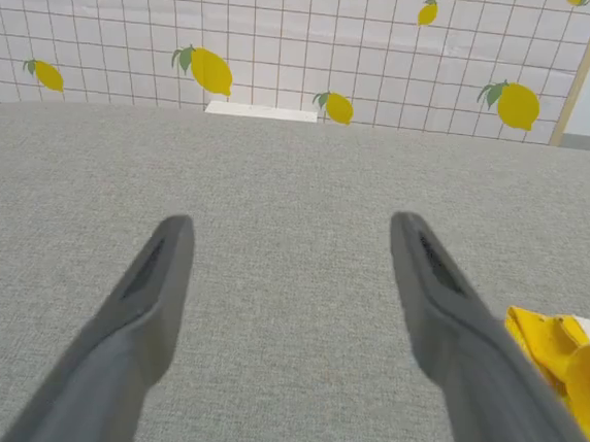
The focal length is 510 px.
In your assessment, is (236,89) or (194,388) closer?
(194,388)

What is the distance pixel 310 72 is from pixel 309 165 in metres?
0.601

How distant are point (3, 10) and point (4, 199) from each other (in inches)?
30.86

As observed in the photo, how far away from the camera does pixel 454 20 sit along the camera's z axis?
86.9 centimetres

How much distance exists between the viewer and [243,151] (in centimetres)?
41.0

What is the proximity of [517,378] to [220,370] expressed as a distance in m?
0.192

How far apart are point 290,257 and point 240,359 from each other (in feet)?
0.251

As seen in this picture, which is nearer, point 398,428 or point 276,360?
point 398,428

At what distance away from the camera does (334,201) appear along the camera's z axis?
354mm

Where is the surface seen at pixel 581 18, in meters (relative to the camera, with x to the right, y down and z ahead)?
(0.491, -0.350, 0.852)

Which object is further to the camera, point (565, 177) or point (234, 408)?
point (565, 177)

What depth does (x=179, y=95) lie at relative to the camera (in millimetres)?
997

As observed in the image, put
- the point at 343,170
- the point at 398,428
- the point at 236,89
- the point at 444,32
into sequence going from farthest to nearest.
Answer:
the point at 236,89, the point at 444,32, the point at 343,170, the point at 398,428

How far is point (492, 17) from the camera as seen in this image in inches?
33.90

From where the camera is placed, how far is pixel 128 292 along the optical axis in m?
0.085

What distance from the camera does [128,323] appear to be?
0.254 feet

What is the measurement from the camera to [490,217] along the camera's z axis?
35.6 cm

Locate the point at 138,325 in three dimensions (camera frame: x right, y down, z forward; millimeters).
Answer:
(-24, 16, 77)

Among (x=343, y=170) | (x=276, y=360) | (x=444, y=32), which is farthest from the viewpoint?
(x=444, y=32)

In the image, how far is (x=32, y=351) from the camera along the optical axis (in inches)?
9.61

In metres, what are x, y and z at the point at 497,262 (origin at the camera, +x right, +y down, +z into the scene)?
(0.125, 0.025, 0.317)

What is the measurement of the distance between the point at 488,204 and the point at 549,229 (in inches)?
1.70

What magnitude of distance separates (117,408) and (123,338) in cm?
1.0
